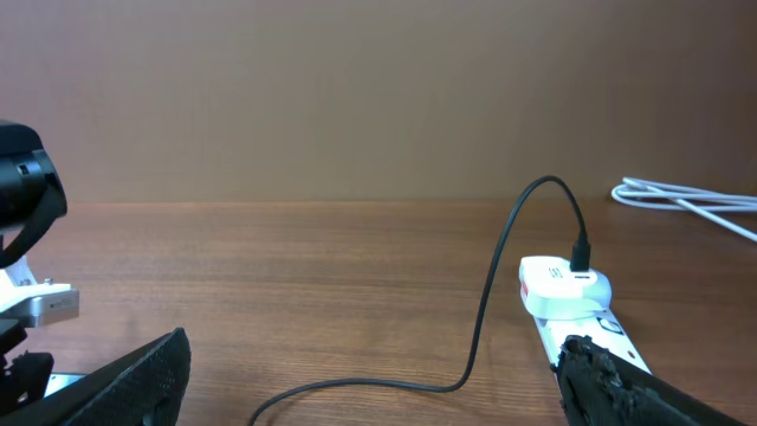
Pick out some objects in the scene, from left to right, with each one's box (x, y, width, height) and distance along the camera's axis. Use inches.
- black USB cable: [248, 175, 342, 251], 13.0 in
- white power strip: [519, 256, 132, 117], 12.7 in
- white cable: [610, 178, 147, 65], 22.9 in

